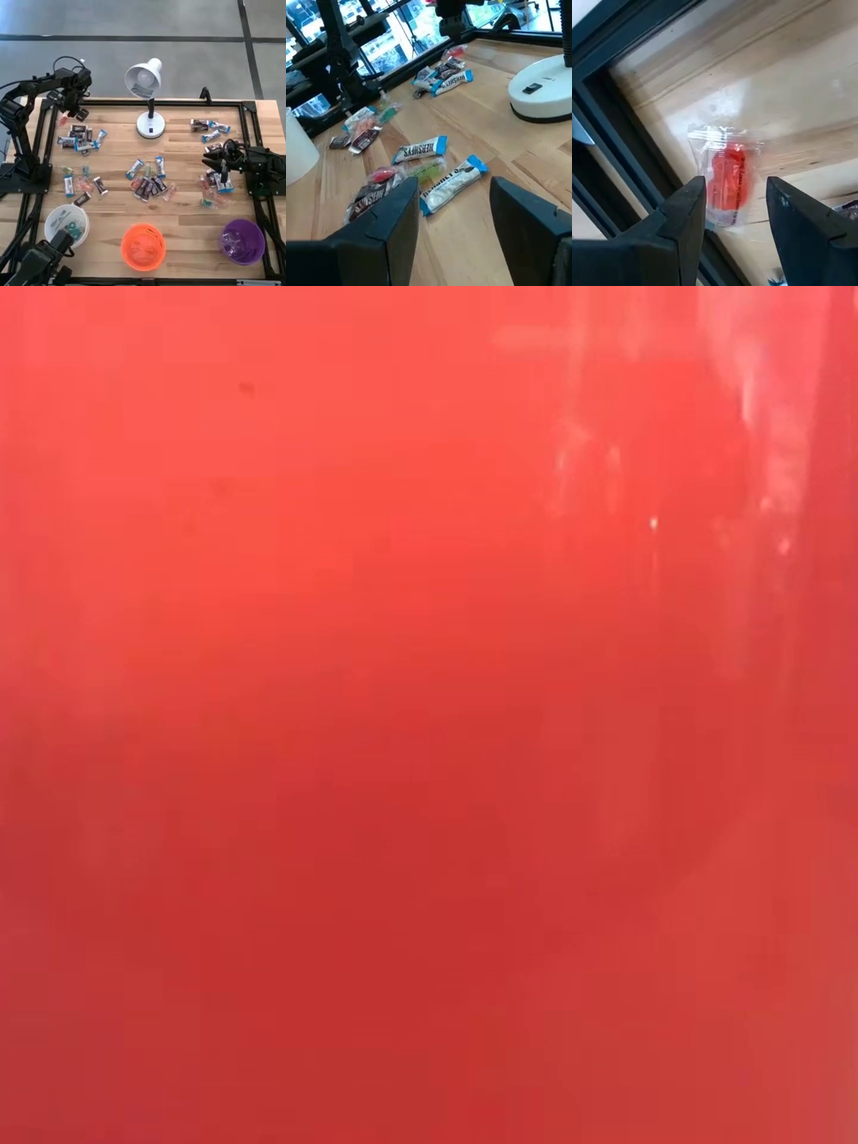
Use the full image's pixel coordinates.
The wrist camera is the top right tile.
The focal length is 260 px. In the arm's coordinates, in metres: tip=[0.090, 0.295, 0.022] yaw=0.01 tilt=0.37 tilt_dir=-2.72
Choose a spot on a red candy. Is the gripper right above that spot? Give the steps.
Red candy: pixel (728, 182)
Going straight down, the gripper lands at: (756, 150)
Gap right in the picture ≈ -0.013 m
Gap up in the picture ≈ -0.018 m
Picture right, in the arm's axes = (cos(yaw), sin(yaw)) = (cos(0.01), sin(0.01)) = (1.000, 0.010)
Picture up, in the arm's axes = (-sin(yaw), cos(yaw)) = (-0.010, 1.000)
Move = gap right × picture right + gap up × picture up = -0.013 × (1.000, 0.010) + (-0.018) × (-0.010, 1.000) = (-0.013, -0.018) m
Target = tip + move = (0.090, 0.295) + (-0.013, -0.018) = (0.077, 0.277) m
Distance to move = √((-0.013)² + (-0.018)²) = 0.022 m
Lined up (within 0.02 m)? 0.022 ≥ 0.02, so no
